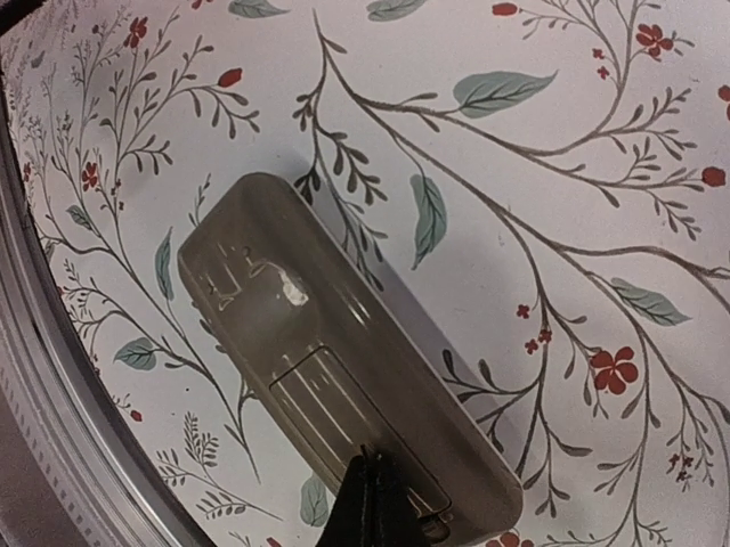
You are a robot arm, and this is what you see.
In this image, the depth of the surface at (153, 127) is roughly 14 centimeters.
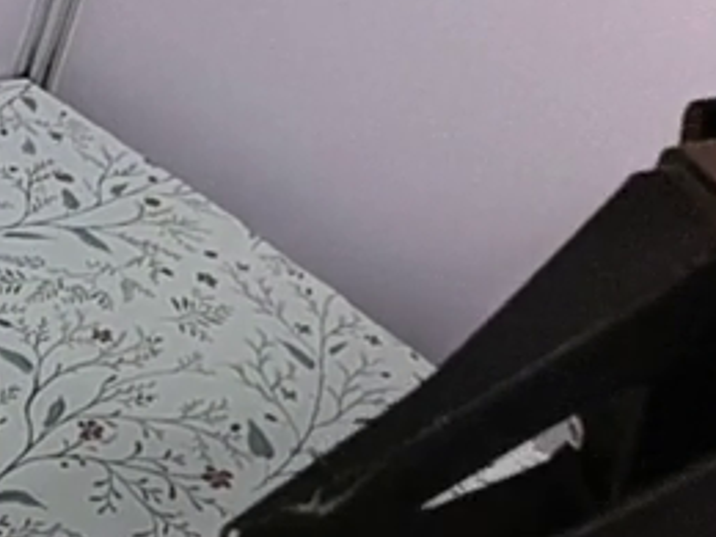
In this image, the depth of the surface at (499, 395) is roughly 11 centimeters.
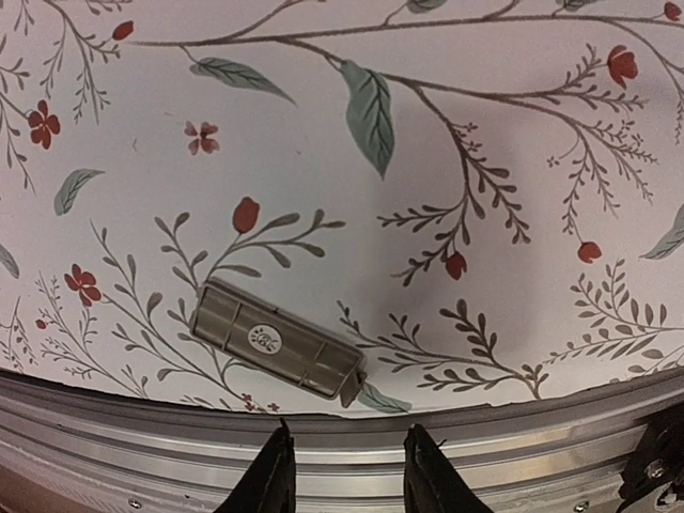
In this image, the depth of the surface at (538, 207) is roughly 9 centimeters.
